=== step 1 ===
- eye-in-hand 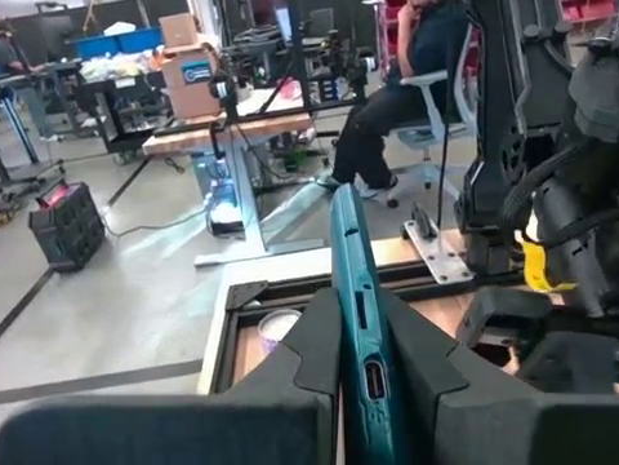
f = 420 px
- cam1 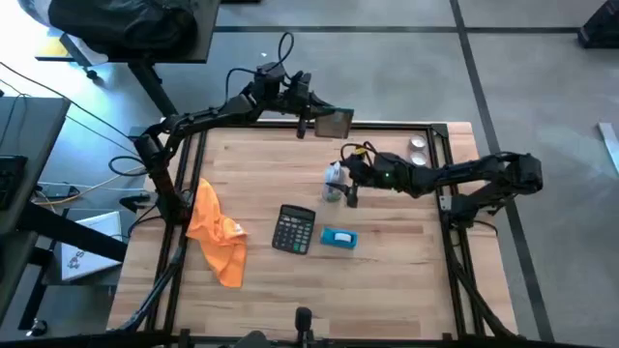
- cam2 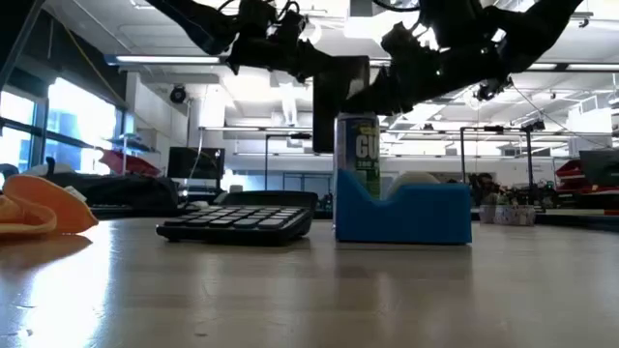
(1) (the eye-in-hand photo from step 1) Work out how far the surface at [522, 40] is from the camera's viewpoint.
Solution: 0.4 m
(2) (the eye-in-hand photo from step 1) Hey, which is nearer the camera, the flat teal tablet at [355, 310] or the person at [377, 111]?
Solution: the flat teal tablet
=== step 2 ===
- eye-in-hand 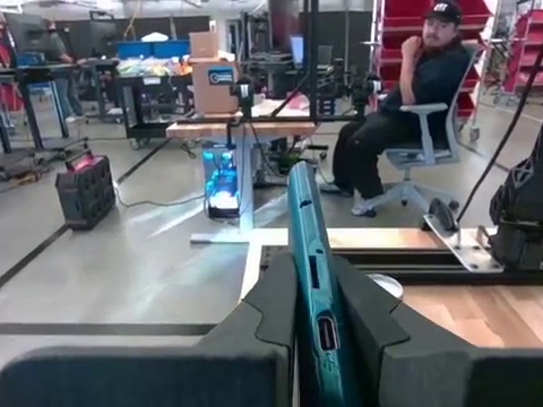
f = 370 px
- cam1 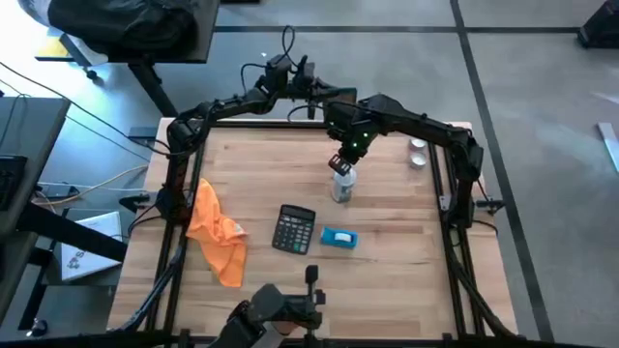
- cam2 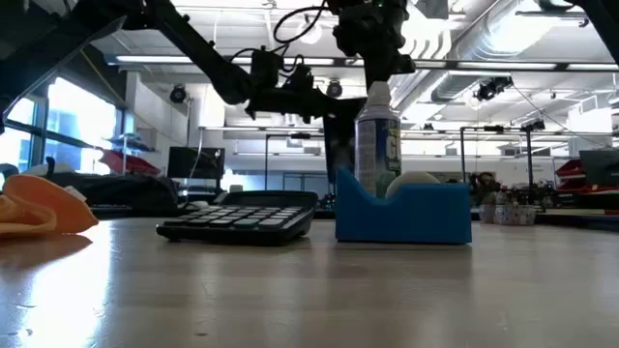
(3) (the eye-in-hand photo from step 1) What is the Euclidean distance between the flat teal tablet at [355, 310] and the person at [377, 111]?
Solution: 2.2 m
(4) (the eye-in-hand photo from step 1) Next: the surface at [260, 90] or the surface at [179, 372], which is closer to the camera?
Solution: the surface at [179, 372]
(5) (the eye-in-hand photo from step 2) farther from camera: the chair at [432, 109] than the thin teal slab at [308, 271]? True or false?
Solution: true
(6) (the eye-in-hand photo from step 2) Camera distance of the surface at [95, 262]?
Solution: 2.1 m
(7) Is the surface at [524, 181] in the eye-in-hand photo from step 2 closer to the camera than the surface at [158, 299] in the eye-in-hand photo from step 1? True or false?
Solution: true
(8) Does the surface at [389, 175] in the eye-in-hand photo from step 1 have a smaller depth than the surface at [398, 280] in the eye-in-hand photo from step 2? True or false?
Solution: false
